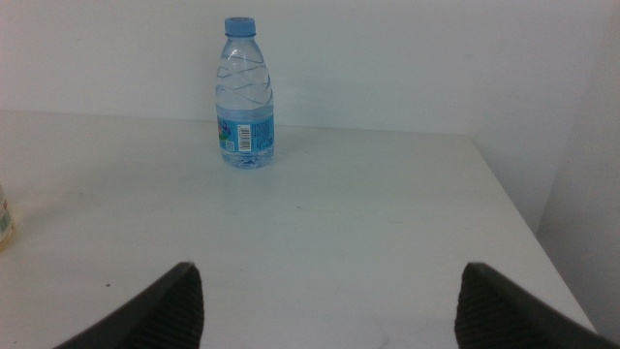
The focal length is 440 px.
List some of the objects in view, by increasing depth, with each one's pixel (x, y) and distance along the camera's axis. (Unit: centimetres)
- clear plastic bottle: [6, 221], 38.4 cm
- clear plastic bottle: [244, 96], 48.3 cm

